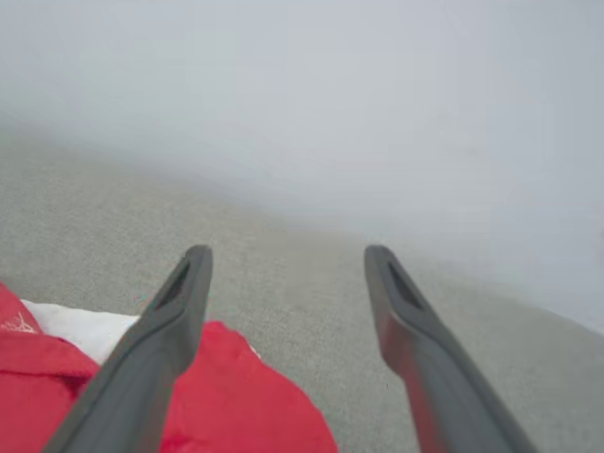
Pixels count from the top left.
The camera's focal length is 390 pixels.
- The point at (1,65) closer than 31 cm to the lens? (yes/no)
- no
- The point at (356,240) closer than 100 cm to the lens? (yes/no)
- yes
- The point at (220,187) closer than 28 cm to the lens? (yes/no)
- no
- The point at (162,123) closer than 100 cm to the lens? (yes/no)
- yes
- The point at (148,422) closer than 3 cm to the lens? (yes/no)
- no
